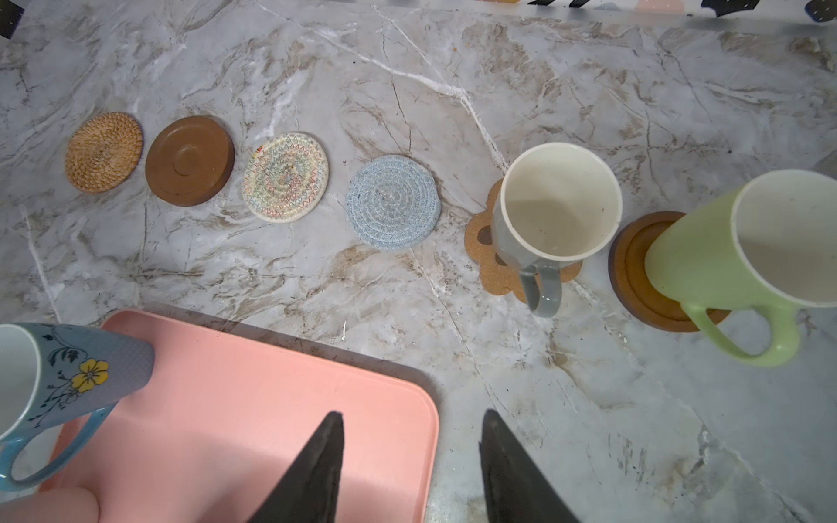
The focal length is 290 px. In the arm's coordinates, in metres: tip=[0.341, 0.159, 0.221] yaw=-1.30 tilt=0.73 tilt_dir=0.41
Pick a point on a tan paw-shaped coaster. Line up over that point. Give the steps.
Tan paw-shaped coaster: at (482, 253)
Going straight down, the gripper lands at: (434, 368)
Error right in the image ≈ 0.052 m
Error up in the image ≈ 0.107 m
Image right, in the arm's axes = (cos(yaw), sin(yaw)) = (cos(-1.30), sin(-1.30)) = (0.267, -0.964)
Image up, in the arm's axes = (-sin(yaw), cos(yaw)) = (0.964, 0.267)
Move = error right · image right + error up · image up = 0.052 · (0.267, -0.964) + 0.107 · (0.964, 0.267) = (0.117, -0.022) m
Target = tip + move = (0.341, 0.159) + (0.117, -0.022) = (0.458, 0.137) m
Length of the move = √(0.117² + (-0.022)²) = 0.119 m
Already lined up (within 0.02 m)? 0.119 ≥ 0.02, so no
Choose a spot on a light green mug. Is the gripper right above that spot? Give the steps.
Light green mug: at (706, 253)
Going straight down, the gripper lands at: (434, 368)
Error right in the image ≈ 0.194 m
Error up in the image ≈ 0.079 m
Image right, in the arm's axes = (cos(yaw), sin(yaw)) = (cos(-1.30), sin(-1.30)) = (0.267, -0.964)
Image up, in the arm's axes = (-sin(yaw), cos(yaw)) = (0.964, 0.267)
Move = error right · image right + error up · image up = 0.194 · (0.267, -0.964) + 0.079 · (0.964, 0.267) = (0.128, -0.166) m
Target = tip + move = (0.341, 0.159) + (0.128, -0.166) = (0.469, -0.007) m
Length of the move = √(0.128² + (-0.166)²) = 0.210 m
Lined up (within 0.02 m)? 0.210 ≥ 0.02, so no
